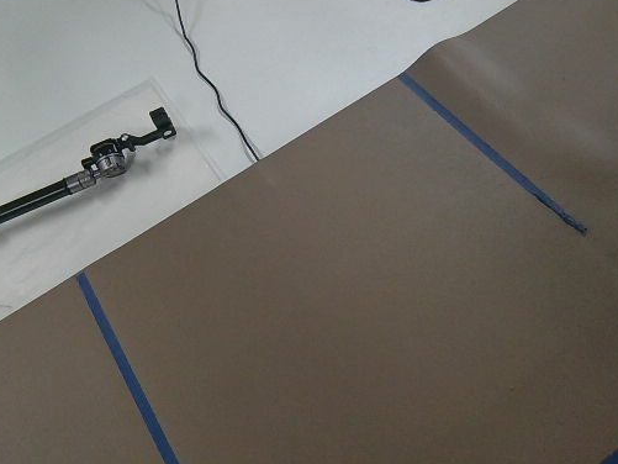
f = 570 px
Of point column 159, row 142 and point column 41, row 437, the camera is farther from point column 159, row 142.
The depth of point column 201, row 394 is 0.488 m.
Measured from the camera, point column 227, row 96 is 0.796 m away.
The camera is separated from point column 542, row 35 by 0.643 m.
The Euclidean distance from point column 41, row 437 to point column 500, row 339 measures 0.399 m.
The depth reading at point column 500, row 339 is 0.483 m.
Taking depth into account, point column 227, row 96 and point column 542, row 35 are 0.400 m apart.
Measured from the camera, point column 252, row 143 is 0.750 m away.
